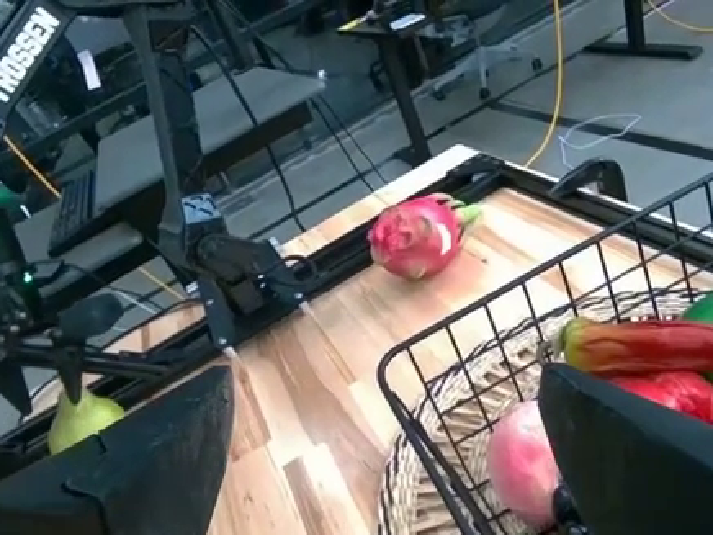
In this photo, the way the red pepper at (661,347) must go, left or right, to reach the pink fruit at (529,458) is left.
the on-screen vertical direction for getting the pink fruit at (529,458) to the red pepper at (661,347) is up
